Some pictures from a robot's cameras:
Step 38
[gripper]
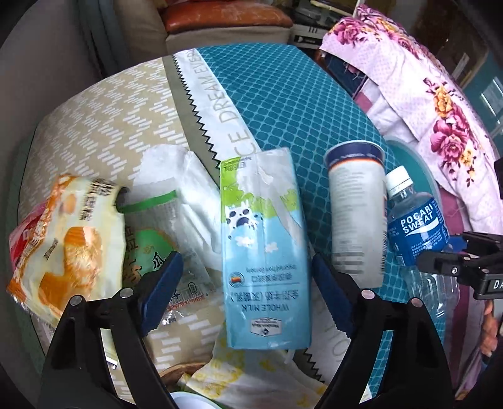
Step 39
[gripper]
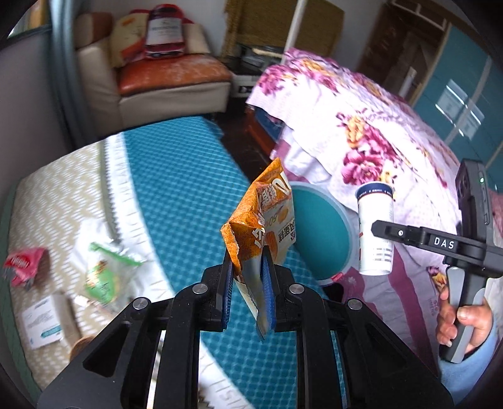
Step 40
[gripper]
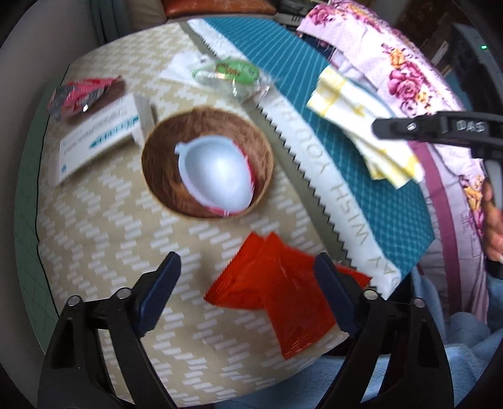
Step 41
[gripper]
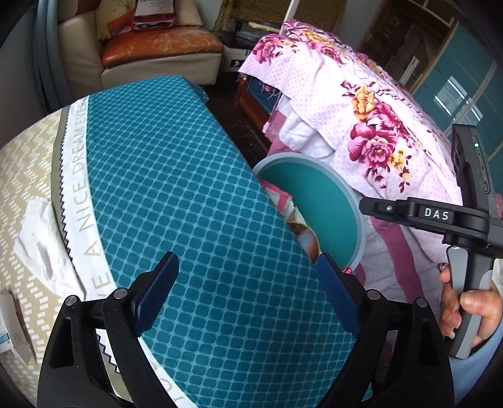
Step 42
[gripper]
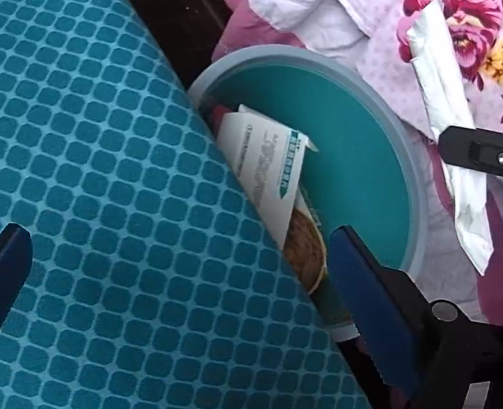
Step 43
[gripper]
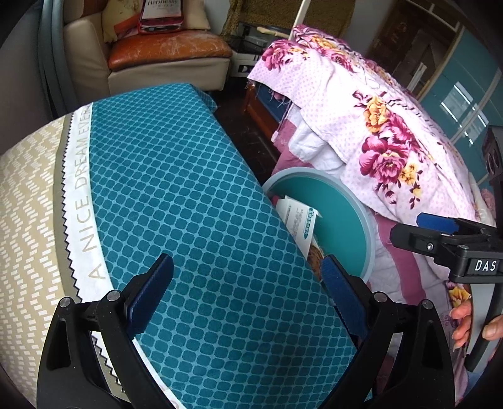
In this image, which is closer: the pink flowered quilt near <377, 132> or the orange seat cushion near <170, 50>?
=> the pink flowered quilt
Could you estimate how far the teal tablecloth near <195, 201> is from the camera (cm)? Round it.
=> around 19 centimetres
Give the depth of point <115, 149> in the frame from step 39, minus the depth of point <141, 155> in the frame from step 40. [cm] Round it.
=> 20 centimetres
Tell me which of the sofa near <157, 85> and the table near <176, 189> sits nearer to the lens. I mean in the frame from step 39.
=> the table
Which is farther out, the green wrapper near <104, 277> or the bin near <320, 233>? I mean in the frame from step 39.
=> the bin
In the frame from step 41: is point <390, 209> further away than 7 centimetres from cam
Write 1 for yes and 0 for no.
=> 1
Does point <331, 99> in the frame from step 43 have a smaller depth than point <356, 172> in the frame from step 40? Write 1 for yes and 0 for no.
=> 0
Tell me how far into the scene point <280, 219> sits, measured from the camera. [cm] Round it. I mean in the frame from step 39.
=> around 15 centimetres
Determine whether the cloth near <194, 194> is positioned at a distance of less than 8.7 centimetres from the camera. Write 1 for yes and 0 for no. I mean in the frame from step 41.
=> 0
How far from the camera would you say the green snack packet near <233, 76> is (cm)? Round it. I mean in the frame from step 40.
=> around 18 centimetres
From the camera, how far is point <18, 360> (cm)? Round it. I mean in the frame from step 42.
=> around 12 centimetres
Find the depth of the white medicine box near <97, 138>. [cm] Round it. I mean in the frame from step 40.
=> around 14 centimetres
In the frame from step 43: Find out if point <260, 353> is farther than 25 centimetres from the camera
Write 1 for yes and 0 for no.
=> 0
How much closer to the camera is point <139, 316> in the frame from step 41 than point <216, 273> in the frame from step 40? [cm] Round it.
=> 8 centimetres
